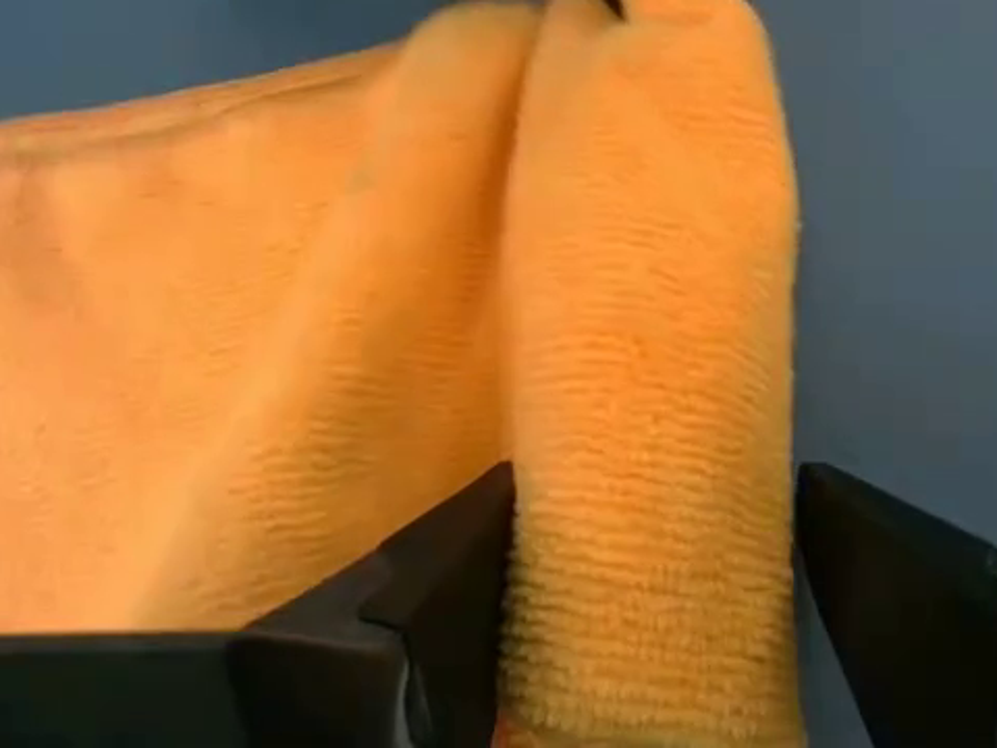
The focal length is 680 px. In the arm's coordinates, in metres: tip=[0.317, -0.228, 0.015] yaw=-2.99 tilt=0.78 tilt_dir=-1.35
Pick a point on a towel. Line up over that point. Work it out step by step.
Towel: pixel (337, 279)
Going straight down, the gripper lands at: (662, 497)
Error right in the image ≈ -0.054 m
Error up in the image ≈ 0.037 m
Image right, in the arm's axes = (cos(yaw), sin(yaw)) = (cos(-2.99), sin(-2.99)) = (-0.989, -0.151)
Image up, in the arm's axes = (-sin(yaw), cos(yaw)) = (0.151, -0.989)
Move = error right * image right + error up * image up = -0.054 * (-0.989, -0.151) + 0.037 * (0.151, -0.989) = (0.059, -0.028) m
New position = tip + move = (0.317, -0.228) + (0.059, -0.028) = (0.376, -0.256) m
Length of the move = sqrt(0.059^2 + (-0.028)^2) = 0.065 m
Lined up to begin with (within 0.02 m)? 0.065 >= 0.02, so no
